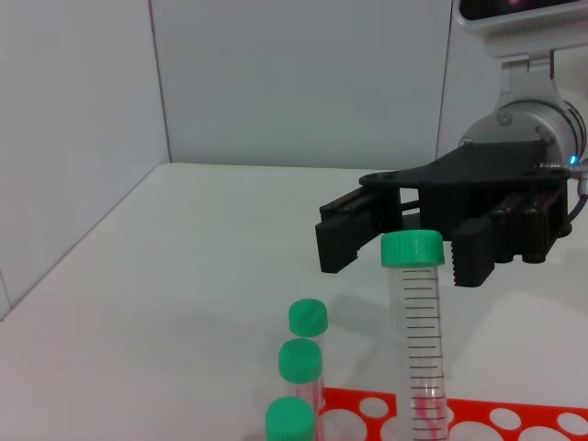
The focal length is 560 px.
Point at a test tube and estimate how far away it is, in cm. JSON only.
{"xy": [299, 358], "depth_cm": 25.6}
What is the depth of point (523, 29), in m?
0.321
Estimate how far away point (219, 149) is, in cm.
79.3
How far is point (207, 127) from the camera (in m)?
0.779
